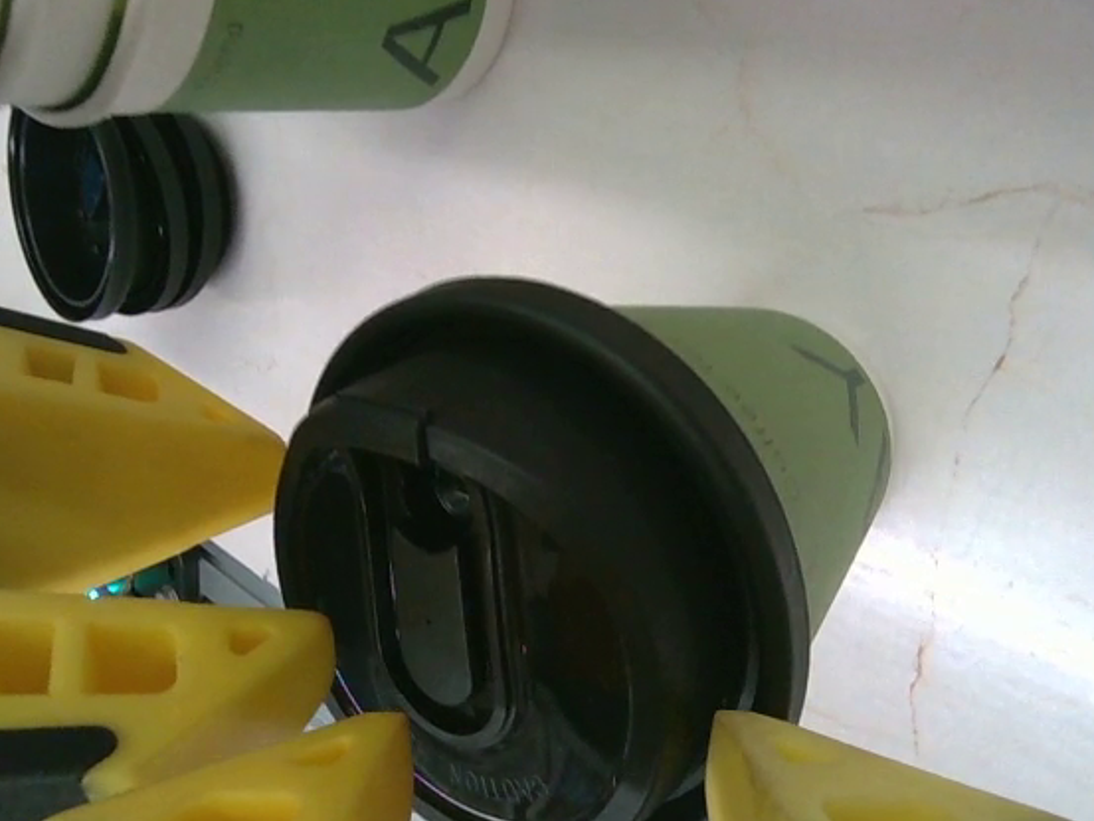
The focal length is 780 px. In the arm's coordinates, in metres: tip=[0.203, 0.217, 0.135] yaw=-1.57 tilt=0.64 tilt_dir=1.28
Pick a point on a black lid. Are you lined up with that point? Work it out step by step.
Black lid: pixel (125, 196)
Spot straight below the gripper: (581, 732)
Gap right in the picture ≈ -0.241 m
Gap up in the picture ≈ 0.072 m
Picture right, in the arm's axes = (cos(yaw), sin(yaw)) = (cos(-1.57), sin(-1.57)) = (0.001, -1.000)
Picture up, in the arm's axes = (-sin(yaw), cos(yaw)) = (1.000, 0.001)
Move = gap right · picture right + gap up · picture up = -0.241 · (0.001, -1.000) + 0.072 · (1.000, 0.001) = (0.072, 0.241) m
Target = tip + move = (0.203, 0.217) + (0.072, 0.241) = (0.275, 0.458) m
Length of the move = √(0.072² + 0.241²) = 0.252 m
Lined up (within 0.02 m)? 0.252 ≥ 0.02, so no
